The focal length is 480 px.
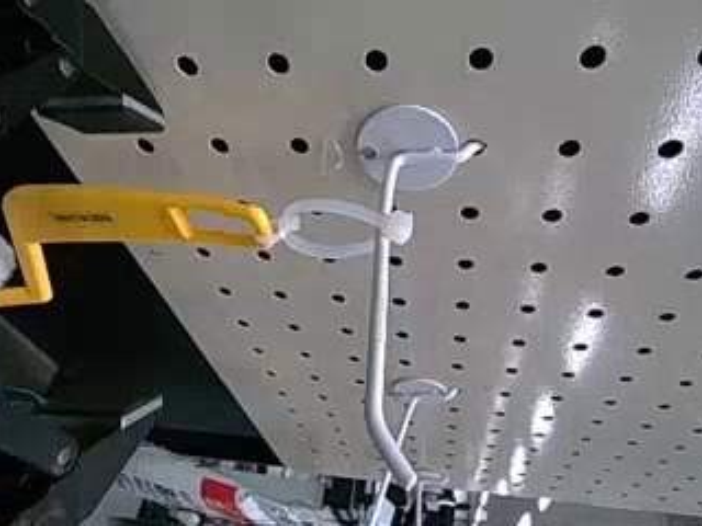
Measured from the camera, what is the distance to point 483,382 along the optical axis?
0.875 ft

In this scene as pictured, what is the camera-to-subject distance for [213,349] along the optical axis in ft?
0.96

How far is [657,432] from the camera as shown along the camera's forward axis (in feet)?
0.92

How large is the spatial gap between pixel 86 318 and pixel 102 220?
0.22 m

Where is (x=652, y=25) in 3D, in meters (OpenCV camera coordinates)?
(0.075, -0.059, 0.112)

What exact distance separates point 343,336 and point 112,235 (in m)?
0.13

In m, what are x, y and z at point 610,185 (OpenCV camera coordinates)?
(0.085, -0.026, 0.150)

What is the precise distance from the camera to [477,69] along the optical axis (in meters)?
0.13

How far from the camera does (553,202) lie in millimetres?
160

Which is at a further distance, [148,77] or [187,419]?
[187,419]

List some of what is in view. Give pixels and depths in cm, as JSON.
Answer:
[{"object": "yellow handle", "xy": [115, 218], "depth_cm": 15.1}, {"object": "hook", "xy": [380, 305], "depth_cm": 11.8}]

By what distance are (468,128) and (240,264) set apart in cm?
12.2

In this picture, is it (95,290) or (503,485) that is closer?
(95,290)

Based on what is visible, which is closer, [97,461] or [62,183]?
[97,461]

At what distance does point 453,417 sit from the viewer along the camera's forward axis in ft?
1.02

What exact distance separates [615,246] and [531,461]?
0.795ft

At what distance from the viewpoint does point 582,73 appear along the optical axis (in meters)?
0.12

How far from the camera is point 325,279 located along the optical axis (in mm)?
216
